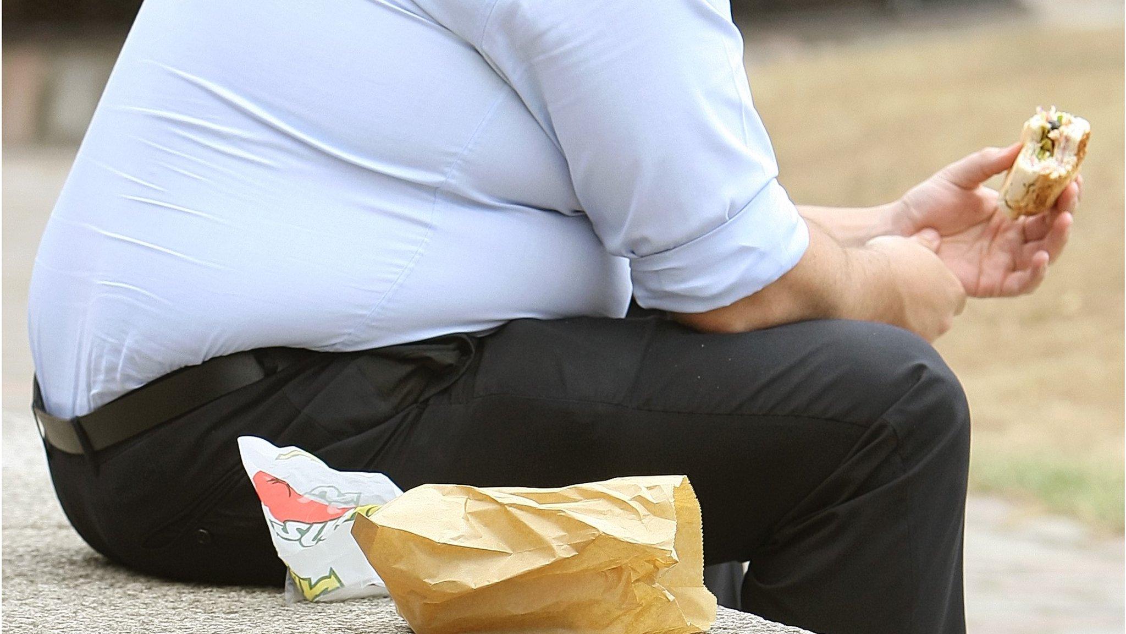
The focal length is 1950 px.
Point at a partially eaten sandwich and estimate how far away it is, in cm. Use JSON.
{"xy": [1044, 162], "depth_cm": 151.1}
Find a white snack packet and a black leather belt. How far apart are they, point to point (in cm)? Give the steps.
White snack packet: pixel (315, 519), depth ≈ 124.1 cm
Black leather belt: pixel (149, 404), depth ≈ 126.8 cm
Gap across the image ≈ 13.3 cm
Depth gap = 126.8 − 124.1 = 2.7 cm
Straight-line distance = √(gap across the image² + depth gap²) = √(13.3² + 2.7²) = 13.6 cm
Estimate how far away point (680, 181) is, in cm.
122.6
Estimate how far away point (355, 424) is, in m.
1.268
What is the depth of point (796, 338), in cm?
127.5
